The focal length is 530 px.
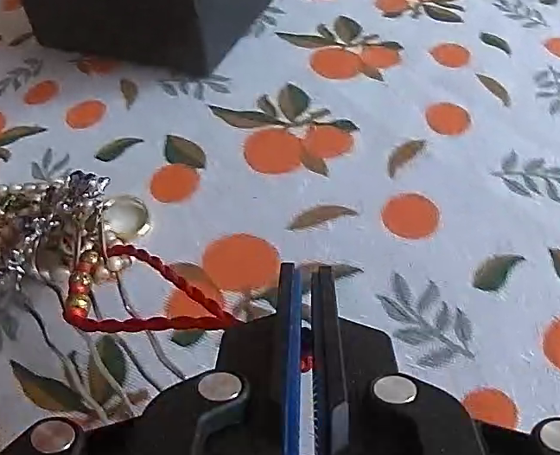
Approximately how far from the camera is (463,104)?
0.745 feet

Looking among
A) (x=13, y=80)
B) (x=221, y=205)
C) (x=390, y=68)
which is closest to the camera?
(x=221, y=205)

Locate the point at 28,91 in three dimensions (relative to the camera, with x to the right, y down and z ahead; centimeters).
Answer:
(-13.8, -7.0, 26.1)

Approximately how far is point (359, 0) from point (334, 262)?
0.176 meters

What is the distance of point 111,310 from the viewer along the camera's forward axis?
0.181 m

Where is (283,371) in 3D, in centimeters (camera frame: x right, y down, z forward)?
(0.0, 2.5, 9.0)

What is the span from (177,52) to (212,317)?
0.136m

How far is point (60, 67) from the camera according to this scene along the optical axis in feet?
0.891

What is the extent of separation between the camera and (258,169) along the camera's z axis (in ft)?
0.703

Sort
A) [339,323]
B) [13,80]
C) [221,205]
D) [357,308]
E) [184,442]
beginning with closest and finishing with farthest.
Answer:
[184,442]
[339,323]
[357,308]
[221,205]
[13,80]

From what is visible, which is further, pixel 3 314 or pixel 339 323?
pixel 3 314

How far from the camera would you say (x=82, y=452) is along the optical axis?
0.071m

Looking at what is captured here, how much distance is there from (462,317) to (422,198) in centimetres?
5.2

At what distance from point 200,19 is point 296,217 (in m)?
0.102

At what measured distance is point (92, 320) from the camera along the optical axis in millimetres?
177

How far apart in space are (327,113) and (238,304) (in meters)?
0.098

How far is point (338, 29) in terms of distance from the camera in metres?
0.269

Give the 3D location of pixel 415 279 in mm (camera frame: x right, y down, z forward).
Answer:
(46, 19, 178)

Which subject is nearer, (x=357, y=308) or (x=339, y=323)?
(x=339, y=323)

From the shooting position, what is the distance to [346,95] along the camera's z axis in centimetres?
23.6

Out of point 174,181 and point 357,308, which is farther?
point 174,181

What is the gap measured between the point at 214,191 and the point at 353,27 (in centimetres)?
12.8

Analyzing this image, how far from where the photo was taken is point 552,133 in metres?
0.211
